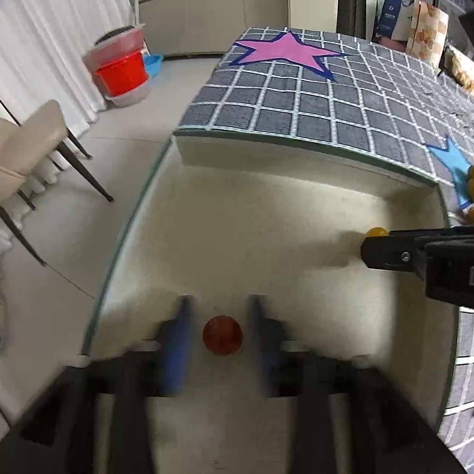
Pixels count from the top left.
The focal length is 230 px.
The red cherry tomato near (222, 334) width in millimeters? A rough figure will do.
20 millimetres
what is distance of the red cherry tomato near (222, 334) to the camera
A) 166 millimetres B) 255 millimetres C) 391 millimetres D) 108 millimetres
D
